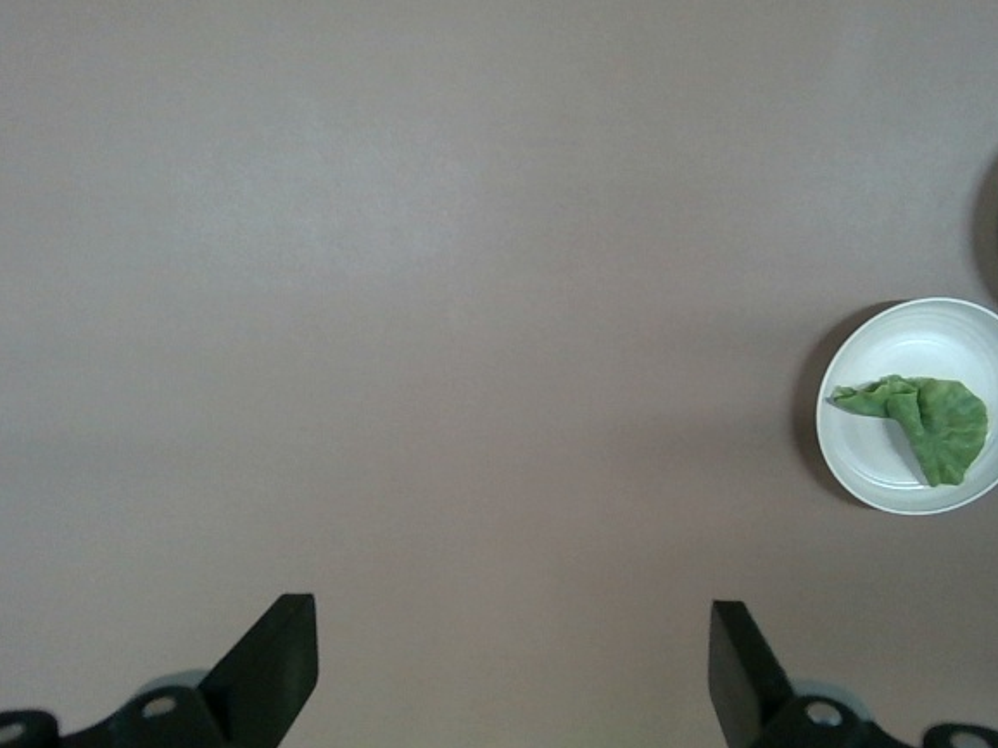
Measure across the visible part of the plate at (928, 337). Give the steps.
Real span ≈ 19.6 cm
Edge pixels: (928, 299), (928, 512)
Span in the image = 512 - 299 = 213 px
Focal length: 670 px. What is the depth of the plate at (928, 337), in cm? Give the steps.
Depth = focal length × real span / span in the image = 670 × 19.6 / 213 = 61.7 cm
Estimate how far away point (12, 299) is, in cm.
60.2
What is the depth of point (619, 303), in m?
0.599
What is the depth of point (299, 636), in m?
0.142
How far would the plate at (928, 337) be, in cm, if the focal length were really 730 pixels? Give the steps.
Depth = focal length × real span / span in the image = 730 × 19.6 / 213 = 67.2 cm
